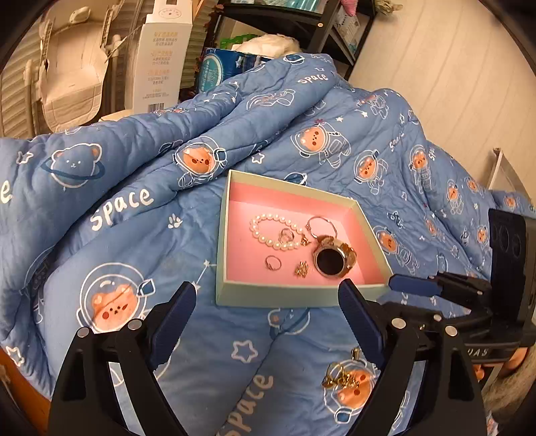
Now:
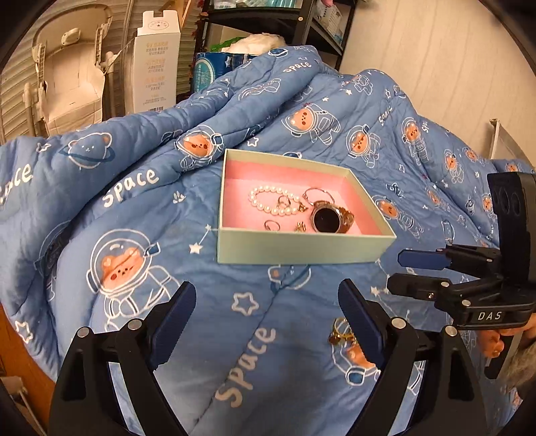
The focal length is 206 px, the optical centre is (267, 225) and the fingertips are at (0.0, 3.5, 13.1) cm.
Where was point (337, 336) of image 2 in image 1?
[329, 382]
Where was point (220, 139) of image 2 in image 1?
[224, 154]
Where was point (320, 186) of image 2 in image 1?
[324, 215]
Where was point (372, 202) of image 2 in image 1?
[374, 237]
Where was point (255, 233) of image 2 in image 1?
[256, 286]
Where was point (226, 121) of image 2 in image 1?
[232, 134]
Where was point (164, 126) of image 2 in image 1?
[163, 136]
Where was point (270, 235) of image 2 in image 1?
[271, 288]
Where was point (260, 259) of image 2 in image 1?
[261, 304]
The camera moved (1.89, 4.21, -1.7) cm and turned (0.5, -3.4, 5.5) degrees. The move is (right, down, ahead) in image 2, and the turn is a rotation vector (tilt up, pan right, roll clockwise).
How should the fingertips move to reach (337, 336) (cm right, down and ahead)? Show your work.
Match in image 1: (329, 382)
Lens distortion: too large to triangulate
Depth by eye ≈ 16.0 cm
Right of the camera ≈ 6.4 cm
Down from the camera ≈ 10.1 cm
Offset = (right, down, depth) − fingertips = (6.4, 10.1, 16.0) − (0.0, 3.5, 13.1) = (6.4, 6.6, 2.9) cm
Would closing now pinch that exact spot? no
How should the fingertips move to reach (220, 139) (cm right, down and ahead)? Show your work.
Match in image 1: (224, 154)
Lens distortion: too large to triangulate
Depth by eye ≈ 28.9 cm
Right of the camera ≈ -7.1 cm
Down from the camera ≈ -13.2 cm
Offset = (right, down, depth) − fingertips = (-7.1, -13.2, 28.9) − (0.0, 3.5, 13.1) = (-7.1, -16.7, 15.8) cm
Would closing now pinch that exact spot? no
